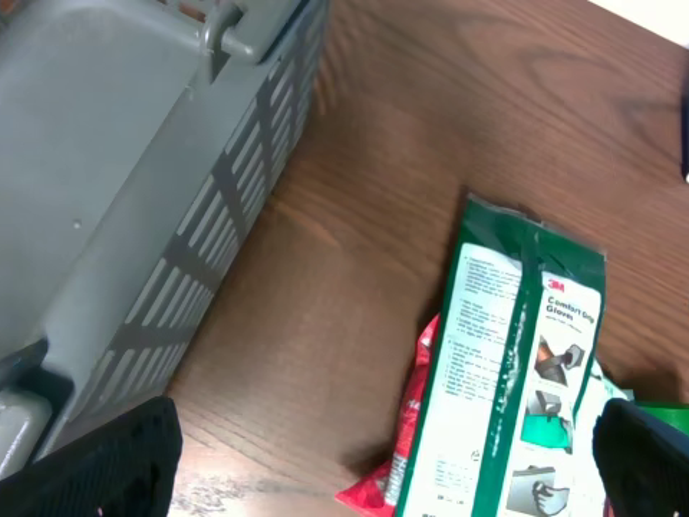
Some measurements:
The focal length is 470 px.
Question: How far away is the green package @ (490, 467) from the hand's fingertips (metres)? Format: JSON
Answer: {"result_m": 0.273}

